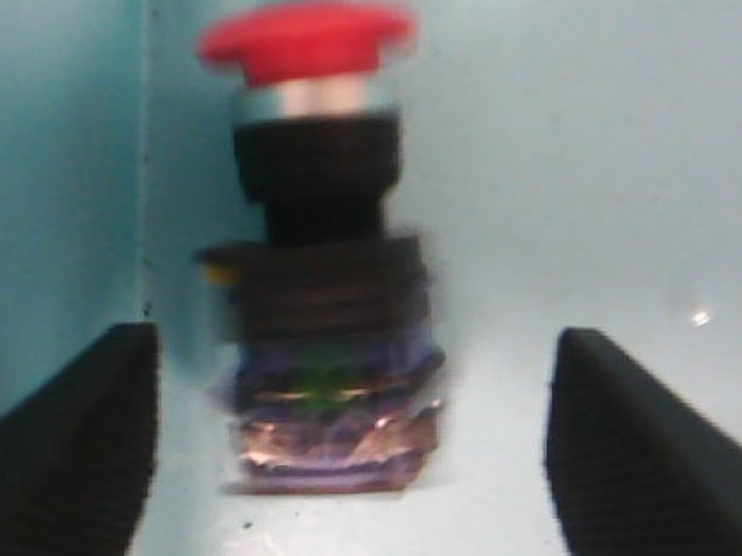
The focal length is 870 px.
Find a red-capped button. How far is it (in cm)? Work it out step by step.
Location: (299, 39)
Opposite edges: (302, 3), (312, 77)
Apparent size = sqrt((312 - 302)**2 + (77 - 3)**2) = 75 px
Physical size ~ 1.4 cm
Distance from the camera = focal length * physical size / apparent size = 870 * 1.4 / 75 = 16.2 cm
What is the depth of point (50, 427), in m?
0.085
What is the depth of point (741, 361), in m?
0.192
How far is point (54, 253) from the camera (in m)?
0.143
